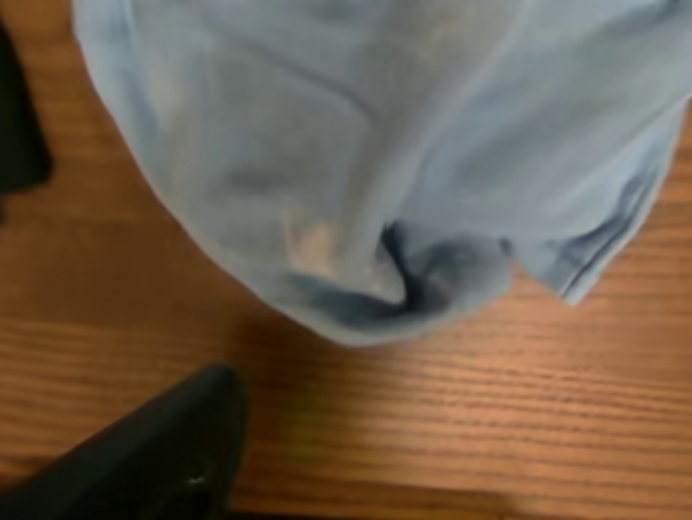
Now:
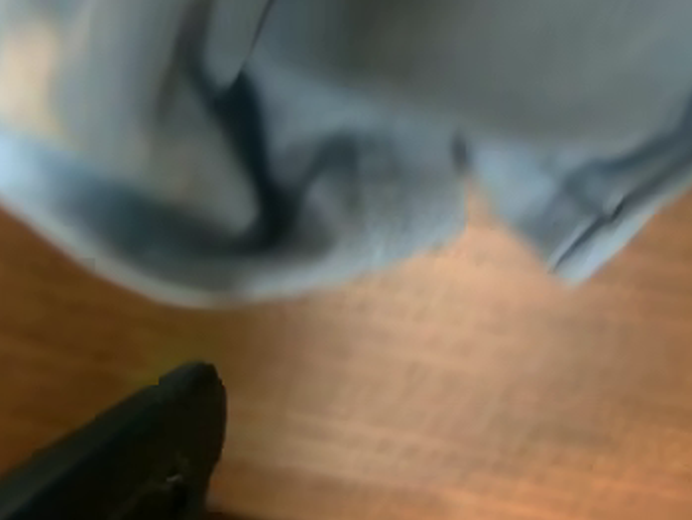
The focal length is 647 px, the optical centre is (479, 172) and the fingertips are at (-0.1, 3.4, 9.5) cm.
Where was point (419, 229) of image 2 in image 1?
[490, 289]
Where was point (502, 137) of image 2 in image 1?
[527, 233]
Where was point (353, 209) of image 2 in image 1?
[456, 282]
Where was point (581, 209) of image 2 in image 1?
[572, 264]
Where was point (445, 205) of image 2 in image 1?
[501, 274]
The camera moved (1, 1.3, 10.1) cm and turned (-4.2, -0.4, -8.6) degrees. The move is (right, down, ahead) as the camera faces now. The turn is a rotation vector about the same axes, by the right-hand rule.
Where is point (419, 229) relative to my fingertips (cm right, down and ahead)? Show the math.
In image 1: (490, 289)
Lens distortion: small
Without the rotation = (490, 289) rotated by (4.2, 0.4, 8.6) degrees = (480, 241)
Disparity in x = 480 − 419 = 61 px
Pixels from centre = 480 − 479 = 1 px
Depth = (focal length × move right − pixels from centre × move ahead) ÷ disparity = (647 × 1 − 1 × 10.1) ÷ 61 = (647 − 10.1) ÷ 61 = 636.9 ÷ 61 = 10.4 cm
Right of the camera = (x − centre x) × depth ÷ focal length = (419 − 479) × 10.4 ÷ 647 = -1.0 cm
Down from the camera = (y − centre y) × depth ÷ focal length = (229 − 172) × 10.4 ÷ 647 = 0.9 cm
Offset = (right, down, depth) − fingertips = (-1.0, 0.9, 10.4) − (-0.1, 3.4, 9.5) = (-0.9, -2.5, 0.9) cm
Would the fingertips close on that exact spot? no
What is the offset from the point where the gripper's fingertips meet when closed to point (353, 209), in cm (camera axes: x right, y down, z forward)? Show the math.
In image 1: (456, 282)
Lens distortion: small
Without the rotation = (456, 282) rotated by (4.2, 0.4, 8.6) degrees = (448, 230)
Disparity in x = 448 − 353 = 95 px
Pixels from centre = 448 − 479 = -31 px
Depth = (focal length × move right − pixels from centre × move ahead) ÷ disparity = (647 × 1 − (-31) × 10.1) ÷ 95 = (647 − (-313.1)) ÷ 95 = 960.1 ÷ 95 = 10.1 cm
Right of the camera = (x − centre x) × depth ÷ focal length = (353 − 479) × 10.1 ÷ 647 = -2.0 cm
Down from the camera = (y − centre y) × depth ÷ focal length = (209 − 172) × 10.1 ÷ 647 = 0.6 cm
Offset = (right, down, depth) − fingertips = (-2.0, 0.6, 10.1) − (-0.1, 3.4, 9.5) = (-1.9, -2.8, 0.6) cm
Would the fingertips close on that exact spot? no
